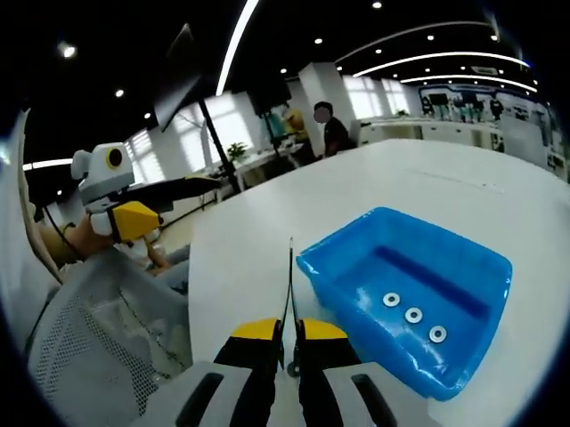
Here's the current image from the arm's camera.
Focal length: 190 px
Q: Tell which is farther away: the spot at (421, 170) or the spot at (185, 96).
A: spot at (185, 96)
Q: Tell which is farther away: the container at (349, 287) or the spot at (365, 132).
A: spot at (365, 132)
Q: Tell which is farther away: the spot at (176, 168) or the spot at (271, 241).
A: spot at (176, 168)
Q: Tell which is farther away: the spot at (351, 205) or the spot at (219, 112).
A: spot at (219, 112)
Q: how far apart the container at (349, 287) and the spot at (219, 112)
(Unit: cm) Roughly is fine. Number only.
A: 447
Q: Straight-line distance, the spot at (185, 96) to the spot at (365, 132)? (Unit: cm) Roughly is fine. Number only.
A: 306
